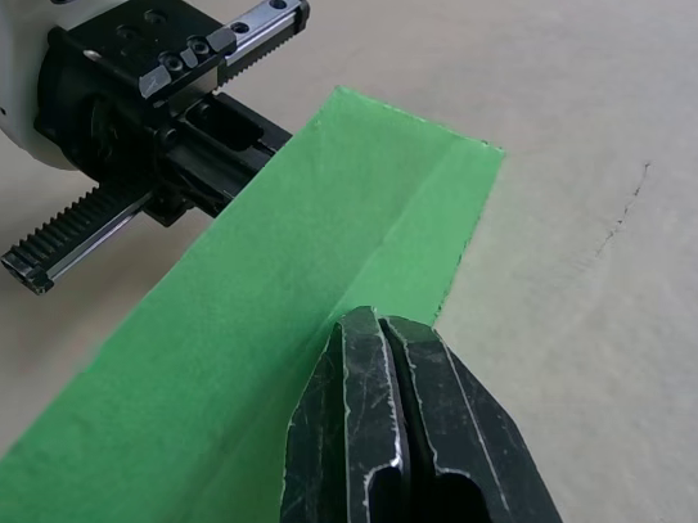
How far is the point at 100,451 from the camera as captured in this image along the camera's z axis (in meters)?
0.090

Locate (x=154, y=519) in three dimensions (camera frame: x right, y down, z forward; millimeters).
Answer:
(-34, 45, 86)

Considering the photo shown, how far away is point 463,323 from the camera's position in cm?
12.5

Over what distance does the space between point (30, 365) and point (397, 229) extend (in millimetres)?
146

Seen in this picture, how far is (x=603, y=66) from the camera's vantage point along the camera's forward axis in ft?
0.566

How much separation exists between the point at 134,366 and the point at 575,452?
0.089 metres

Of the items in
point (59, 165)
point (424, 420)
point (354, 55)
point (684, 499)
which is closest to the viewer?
point (424, 420)

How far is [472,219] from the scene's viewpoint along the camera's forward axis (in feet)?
0.423

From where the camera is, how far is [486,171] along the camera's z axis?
133mm

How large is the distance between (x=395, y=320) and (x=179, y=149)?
0.274 ft

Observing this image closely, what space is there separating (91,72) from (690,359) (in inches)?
6.00

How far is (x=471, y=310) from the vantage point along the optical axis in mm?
127

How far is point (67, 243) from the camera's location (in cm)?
13.4

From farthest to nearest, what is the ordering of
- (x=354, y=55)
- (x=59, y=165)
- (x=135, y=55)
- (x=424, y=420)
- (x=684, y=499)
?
(x=354, y=55)
(x=59, y=165)
(x=135, y=55)
(x=684, y=499)
(x=424, y=420)

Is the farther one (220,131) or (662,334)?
(220,131)

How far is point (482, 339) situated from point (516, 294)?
15 mm

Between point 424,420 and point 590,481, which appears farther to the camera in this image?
point 590,481

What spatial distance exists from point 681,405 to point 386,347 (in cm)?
6.4

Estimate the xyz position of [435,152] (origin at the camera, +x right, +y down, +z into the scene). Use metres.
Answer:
(0.022, -0.028, 0.130)

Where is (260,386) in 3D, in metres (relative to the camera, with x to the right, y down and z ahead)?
(-0.017, 0.024, 0.099)

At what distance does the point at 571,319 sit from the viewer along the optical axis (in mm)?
116

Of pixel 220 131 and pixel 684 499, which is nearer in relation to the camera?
pixel 684 499

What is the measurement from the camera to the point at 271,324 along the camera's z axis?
10.5cm
